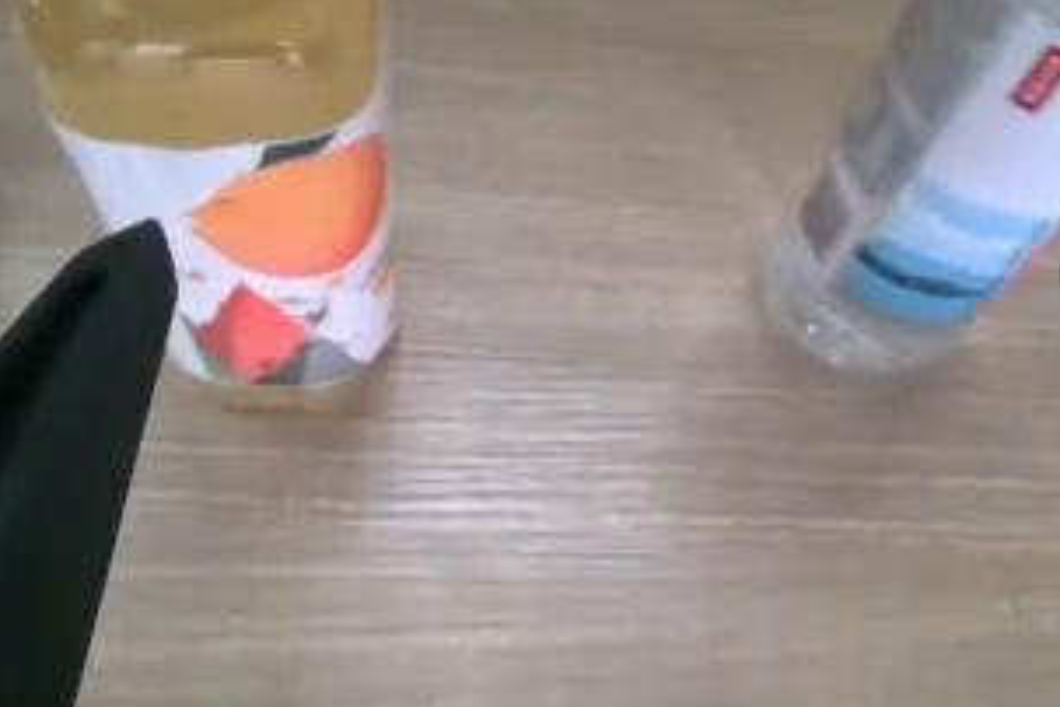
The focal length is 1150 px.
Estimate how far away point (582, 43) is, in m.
0.386
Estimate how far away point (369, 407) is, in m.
0.325
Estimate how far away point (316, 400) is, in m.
0.324
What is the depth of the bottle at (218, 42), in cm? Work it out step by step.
True size ≈ 5.9 cm
Endpoints: (31, 53), (383, 33)
Size in pixels = √((383 − 31)² + (53 − 33)²) = 353 px
Depth = focal length × true size / size in pixels = 1150 × 5.9 / 353 = 19.2 cm
